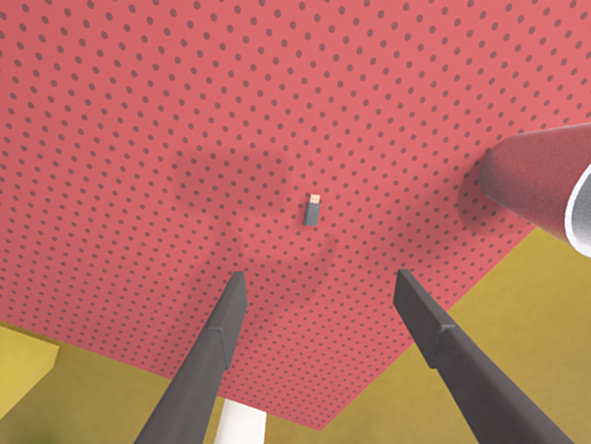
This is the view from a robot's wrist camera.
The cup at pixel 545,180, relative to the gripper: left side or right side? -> Right, as far as I can tell.
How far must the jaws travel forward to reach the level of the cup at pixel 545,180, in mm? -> The cup at pixel 545,180 is 42mm ahead.
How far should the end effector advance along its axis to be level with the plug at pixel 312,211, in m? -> Something like 0.095m.
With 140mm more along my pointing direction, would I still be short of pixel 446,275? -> No
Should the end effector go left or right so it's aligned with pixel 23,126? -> Easy: left.
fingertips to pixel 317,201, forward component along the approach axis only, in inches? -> Around 3.8in to go.
